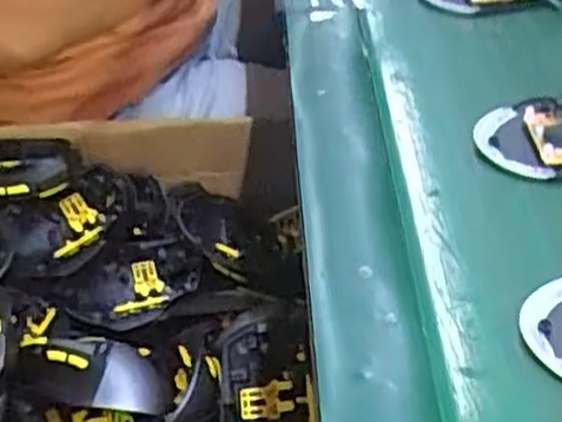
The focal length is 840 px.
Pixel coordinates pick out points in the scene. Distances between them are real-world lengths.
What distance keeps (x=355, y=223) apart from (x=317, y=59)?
15.7 cm

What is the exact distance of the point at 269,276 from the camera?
2.309ft

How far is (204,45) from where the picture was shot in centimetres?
85.6

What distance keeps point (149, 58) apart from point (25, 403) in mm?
381

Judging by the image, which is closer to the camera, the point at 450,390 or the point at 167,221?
the point at 450,390

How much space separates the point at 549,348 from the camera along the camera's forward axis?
35.8 cm

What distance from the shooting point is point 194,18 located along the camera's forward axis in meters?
0.829

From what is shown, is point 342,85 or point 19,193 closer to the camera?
point 342,85

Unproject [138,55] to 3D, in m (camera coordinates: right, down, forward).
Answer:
(-0.134, -0.147, 0.805)

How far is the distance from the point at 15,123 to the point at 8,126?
0.56 inches

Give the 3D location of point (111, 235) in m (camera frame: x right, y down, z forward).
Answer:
(-0.140, 0.020, 0.702)

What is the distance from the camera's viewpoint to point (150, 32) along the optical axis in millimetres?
741

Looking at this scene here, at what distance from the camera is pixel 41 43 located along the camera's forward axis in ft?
1.966

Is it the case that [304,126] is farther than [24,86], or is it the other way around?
[24,86]

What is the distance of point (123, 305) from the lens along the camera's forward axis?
2.285ft

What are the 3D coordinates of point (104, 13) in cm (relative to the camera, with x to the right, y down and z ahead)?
(-12.3, -13.7, 59.5)

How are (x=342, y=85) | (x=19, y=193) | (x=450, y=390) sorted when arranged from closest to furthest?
(x=450, y=390), (x=342, y=85), (x=19, y=193)

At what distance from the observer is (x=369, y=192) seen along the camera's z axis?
0.439 m

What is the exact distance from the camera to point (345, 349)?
365mm

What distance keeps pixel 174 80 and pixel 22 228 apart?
0.213m

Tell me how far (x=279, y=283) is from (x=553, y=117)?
30.6cm

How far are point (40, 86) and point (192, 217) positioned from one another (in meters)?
0.165

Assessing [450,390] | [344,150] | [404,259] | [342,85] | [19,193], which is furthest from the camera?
[19,193]
